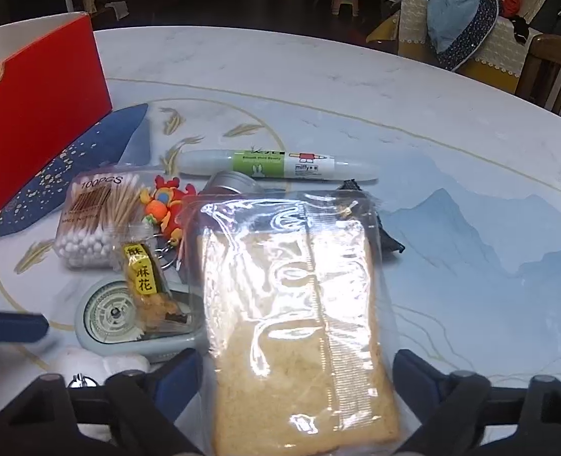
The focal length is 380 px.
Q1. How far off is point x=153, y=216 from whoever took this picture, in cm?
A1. 23.3 centimetres.

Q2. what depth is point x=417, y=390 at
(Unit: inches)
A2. 4.1 inches.

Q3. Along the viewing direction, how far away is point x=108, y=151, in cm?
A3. 30.2 centimetres.

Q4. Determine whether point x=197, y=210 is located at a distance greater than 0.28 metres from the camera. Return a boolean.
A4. False

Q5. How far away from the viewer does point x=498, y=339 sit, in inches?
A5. 7.3 inches.

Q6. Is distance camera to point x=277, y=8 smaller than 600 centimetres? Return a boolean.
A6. True

